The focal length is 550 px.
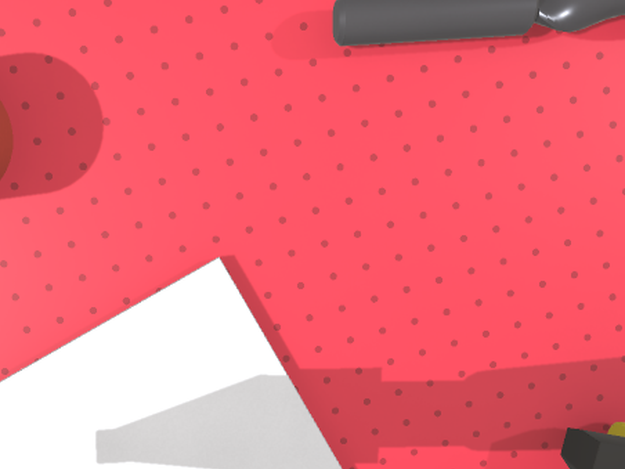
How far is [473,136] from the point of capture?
170 mm

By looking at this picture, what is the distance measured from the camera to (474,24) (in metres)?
0.156

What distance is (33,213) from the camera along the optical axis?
0.151 m

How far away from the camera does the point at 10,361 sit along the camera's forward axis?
0.502 ft

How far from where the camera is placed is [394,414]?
17.3cm

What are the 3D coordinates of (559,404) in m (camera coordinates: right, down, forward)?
(0.078, 0.054, 0.181)

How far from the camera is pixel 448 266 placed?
6.76 inches

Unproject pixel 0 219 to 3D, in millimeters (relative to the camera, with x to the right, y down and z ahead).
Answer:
(-91, -4, 150)

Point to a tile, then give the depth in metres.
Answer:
[158, 454], 0.158 metres

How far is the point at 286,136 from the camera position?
0.529ft

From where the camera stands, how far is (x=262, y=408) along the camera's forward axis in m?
0.162
